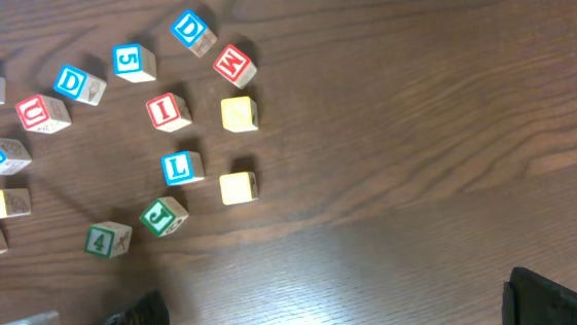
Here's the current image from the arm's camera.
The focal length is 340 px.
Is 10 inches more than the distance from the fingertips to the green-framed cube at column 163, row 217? Nope
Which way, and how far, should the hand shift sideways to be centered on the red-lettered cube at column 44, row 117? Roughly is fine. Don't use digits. Left by twelve inches
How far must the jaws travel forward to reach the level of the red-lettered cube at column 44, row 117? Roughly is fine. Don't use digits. Eleven inches
